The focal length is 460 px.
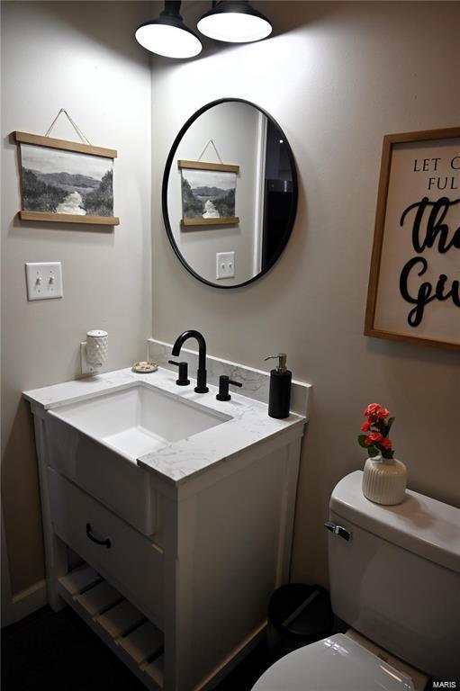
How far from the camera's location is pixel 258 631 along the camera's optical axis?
5.22 ft

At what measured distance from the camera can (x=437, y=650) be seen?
3.58 ft

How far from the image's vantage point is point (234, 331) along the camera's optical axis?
5.42 feet

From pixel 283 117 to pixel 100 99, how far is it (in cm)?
67

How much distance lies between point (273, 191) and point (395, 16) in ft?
1.75

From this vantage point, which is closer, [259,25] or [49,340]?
[259,25]

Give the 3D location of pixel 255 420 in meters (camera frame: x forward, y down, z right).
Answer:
(1.45, 0.24, 0.08)

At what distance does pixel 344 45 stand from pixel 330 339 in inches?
32.2

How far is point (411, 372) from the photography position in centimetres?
125

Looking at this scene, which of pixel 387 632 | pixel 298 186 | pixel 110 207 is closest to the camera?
pixel 387 632

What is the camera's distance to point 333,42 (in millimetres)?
1269

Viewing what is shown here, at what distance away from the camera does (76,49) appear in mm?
1507

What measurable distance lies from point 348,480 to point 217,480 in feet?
1.25

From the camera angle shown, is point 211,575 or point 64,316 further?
point 64,316

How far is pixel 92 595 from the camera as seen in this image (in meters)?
1.66

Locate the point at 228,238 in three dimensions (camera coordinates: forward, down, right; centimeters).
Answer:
(161, -38, -1)

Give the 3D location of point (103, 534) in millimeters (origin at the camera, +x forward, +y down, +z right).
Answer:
(1418, 589, -392)

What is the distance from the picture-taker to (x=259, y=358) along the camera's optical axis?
160 centimetres

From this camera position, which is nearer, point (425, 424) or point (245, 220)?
point (425, 424)

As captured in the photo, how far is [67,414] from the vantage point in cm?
156

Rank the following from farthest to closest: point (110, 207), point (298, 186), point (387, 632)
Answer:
point (110, 207), point (298, 186), point (387, 632)

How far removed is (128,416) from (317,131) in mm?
1178

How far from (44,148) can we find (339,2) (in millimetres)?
971
